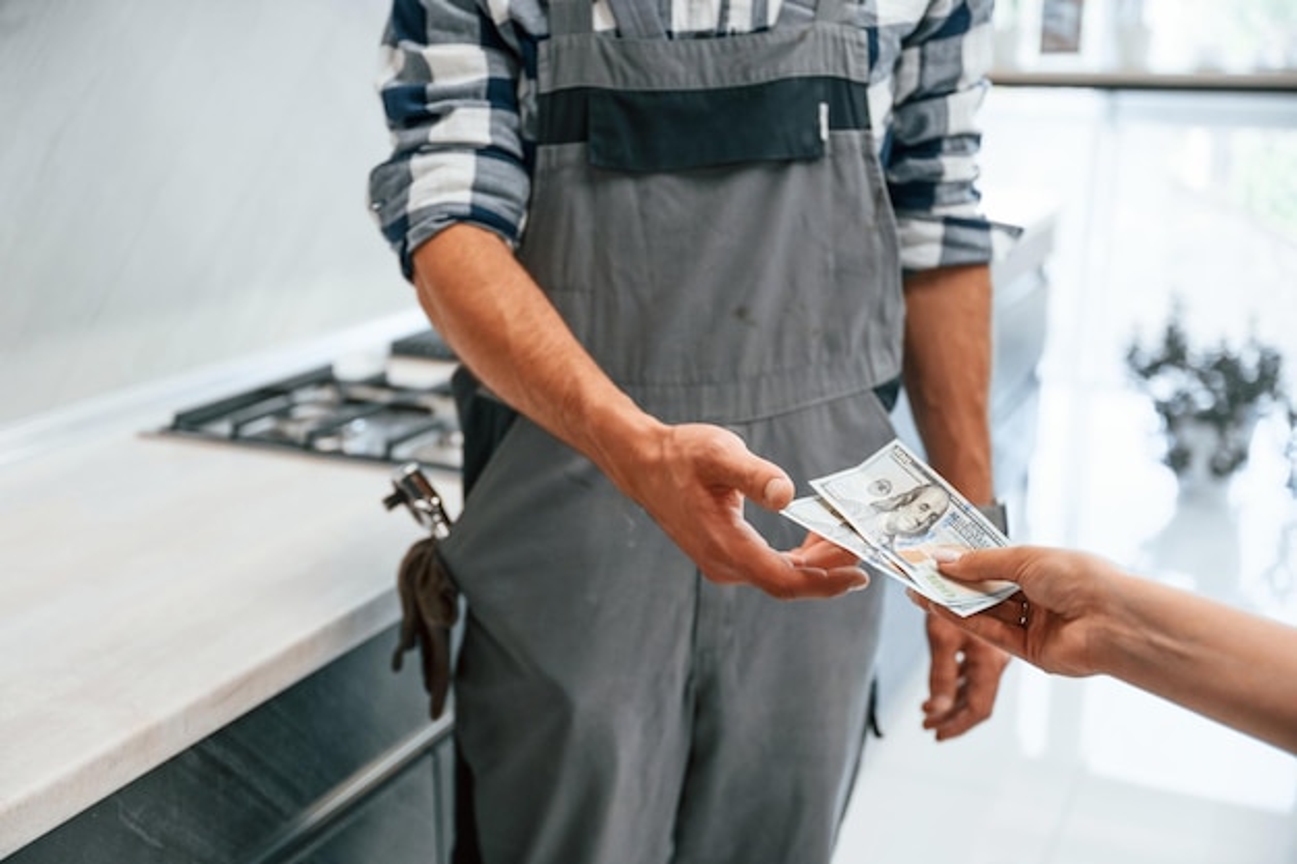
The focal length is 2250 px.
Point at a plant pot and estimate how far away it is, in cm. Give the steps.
Position in the image: (1208, 452)
Endpoints: (1173, 469), (1254, 429)
Span in pixels = √((1254 − 1173)² + (469 − 429)²) = 90 px
True span ≈ 16.6 cm
Distance = focal length × true span ÷ span in pixels = 2250 × 16.6 ÷ 90 = 415.0 cm
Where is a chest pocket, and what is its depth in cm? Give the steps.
Position in the image: (709, 125)
Endpoints: (589, 133), (827, 117)
Span in pixels = √((827 − 589)² + (133 − 117)²) = 239 px
True span ≈ 19.1 cm
Distance = focal length × true span ÷ span in pixels = 2250 × 19.1 ÷ 239 = 179.8 cm
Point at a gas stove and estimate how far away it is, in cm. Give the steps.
Position in the image: (347, 411)
Endpoints: (162, 429), (452, 400)
Span in pixels = √((452 − 162)² + (429 − 400)²) = 291 px
True span ≈ 30.9 cm
Distance = focal length × true span ÷ span in pixels = 2250 × 30.9 ÷ 291 = 238.9 cm
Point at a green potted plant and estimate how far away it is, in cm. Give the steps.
Position in the image: (1208, 396)
Endpoints: (1136, 340), (1250, 434)
Span in pixels = √((1250 − 1136)² + (434 − 340)²) = 148 px
True span ≈ 26.6 cm
Distance = focal length × true span ÷ span in pixels = 2250 × 26.6 ÷ 148 = 404.4 cm
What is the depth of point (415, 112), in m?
1.794
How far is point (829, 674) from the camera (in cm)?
187.7
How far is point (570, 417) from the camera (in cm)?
171.4
